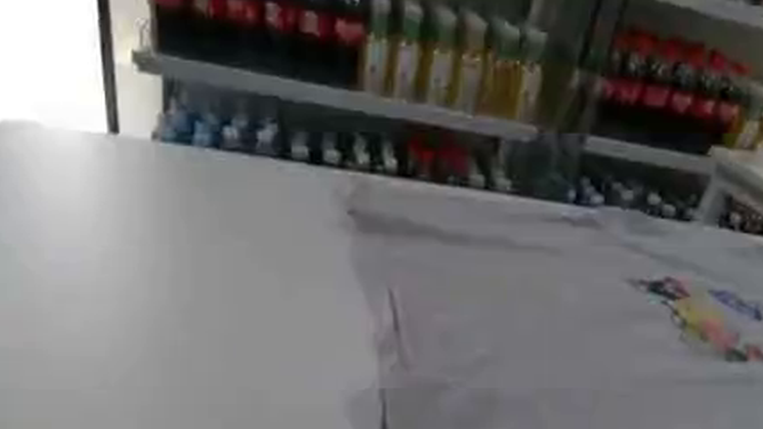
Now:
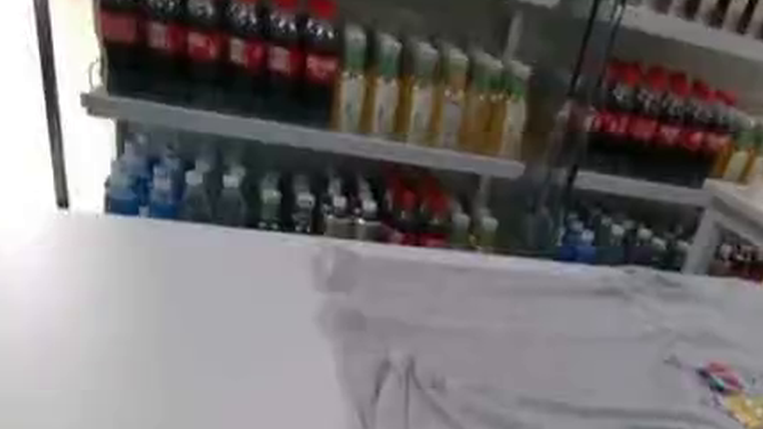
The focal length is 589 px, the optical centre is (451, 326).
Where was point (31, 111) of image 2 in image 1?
[86, 71]
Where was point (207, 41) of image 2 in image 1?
[244, 5]
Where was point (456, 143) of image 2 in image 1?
[473, 106]
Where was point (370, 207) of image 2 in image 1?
[392, 164]
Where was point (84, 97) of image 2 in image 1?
[135, 54]
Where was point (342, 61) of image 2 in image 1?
[368, 25]
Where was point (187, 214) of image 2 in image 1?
hidden
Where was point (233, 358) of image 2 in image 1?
[249, 243]
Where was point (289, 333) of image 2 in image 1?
[294, 231]
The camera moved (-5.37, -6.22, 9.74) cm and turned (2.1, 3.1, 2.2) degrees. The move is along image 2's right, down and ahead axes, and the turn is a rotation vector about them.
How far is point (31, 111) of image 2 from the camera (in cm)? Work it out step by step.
Match in image 1: (86, 71)
Lens distortion: small
With the camera's turn undone = (86, 71) rotated by (-2.1, -3.1, -2.2) degrees = (37, 103)
Parallax in y = 103 − 111 = -8 px, too small to triangulate
Depth by eye ≈ 156.9 cm
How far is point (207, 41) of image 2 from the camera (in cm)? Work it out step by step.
Match in image 1: (244, 5)
Lens distortion: small
With the camera's turn undone = (244, 5) rotated by (-2.1, -3.1, -2.2) degrees = (200, 35)
Parallax in x = 200 − 207 = -7 px, too small to triangulate
Depth by eye ≈ 108.2 cm
